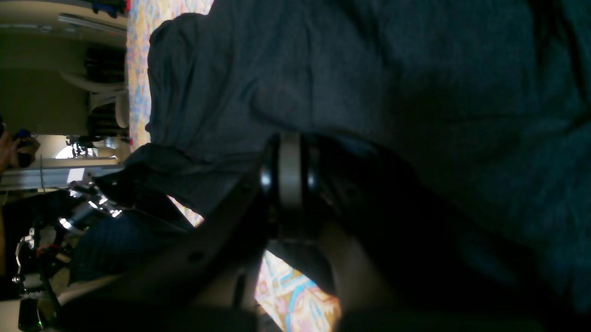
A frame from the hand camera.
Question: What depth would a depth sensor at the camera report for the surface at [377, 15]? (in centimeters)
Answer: 12.8 cm

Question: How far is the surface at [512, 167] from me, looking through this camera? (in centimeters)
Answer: 9.2 cm

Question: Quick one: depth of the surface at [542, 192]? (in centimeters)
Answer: 8.6 cm

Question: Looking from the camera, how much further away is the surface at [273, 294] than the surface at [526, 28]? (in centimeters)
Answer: 11.7 cm

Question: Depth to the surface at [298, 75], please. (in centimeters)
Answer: 16.2 cm

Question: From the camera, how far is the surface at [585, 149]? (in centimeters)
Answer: 7.8 cm

